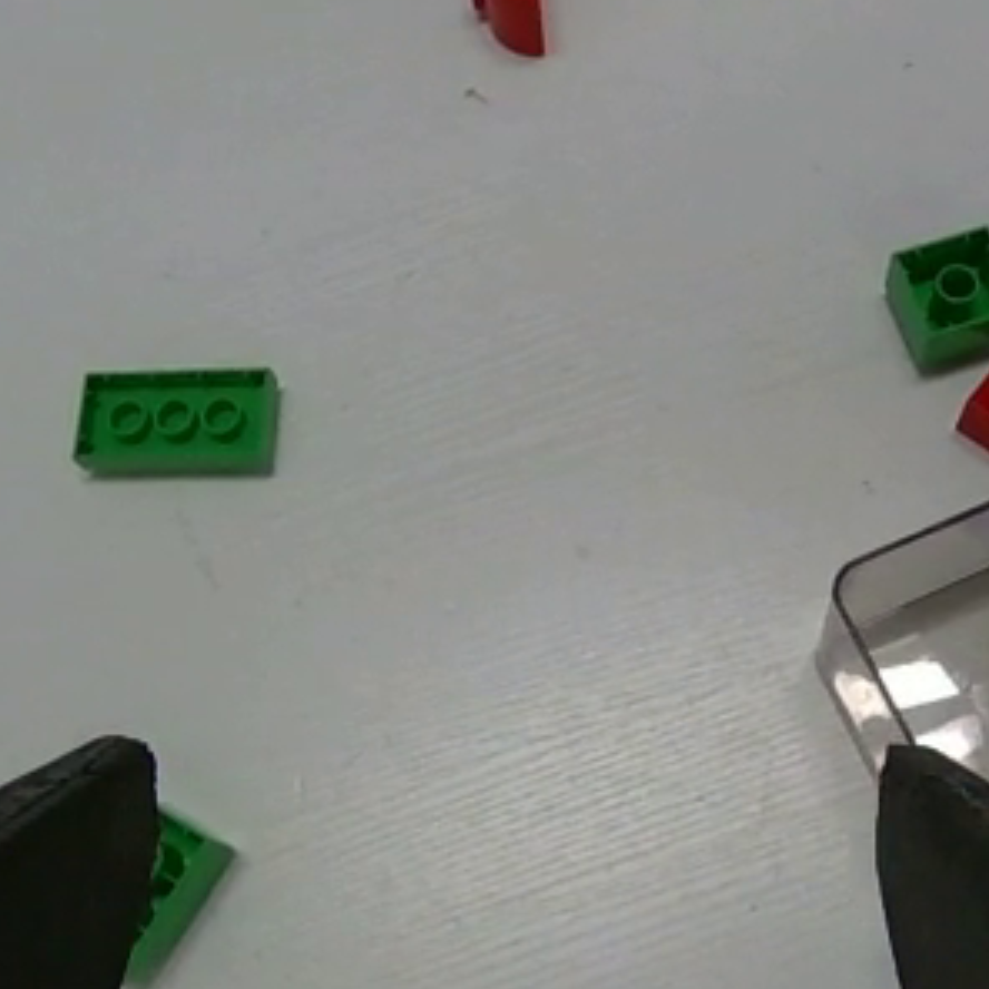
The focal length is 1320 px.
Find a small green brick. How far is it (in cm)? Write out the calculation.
Position in the image: (148, 422)
Opposite edges: (77, 424), (274, 420)
Apparent span = √((274 - 77)² + (424 - 420)²) = 197 px
Real span ≈ 6.8 cm
Distance from the camera = focal length × real span / apparent span = 1320 × 6.8 / 197 = 45.6 cm
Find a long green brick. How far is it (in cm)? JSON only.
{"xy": [192, 863], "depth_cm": 37.6}
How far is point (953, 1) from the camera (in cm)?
45.9
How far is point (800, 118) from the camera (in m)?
0.450
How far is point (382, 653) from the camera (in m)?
0.408
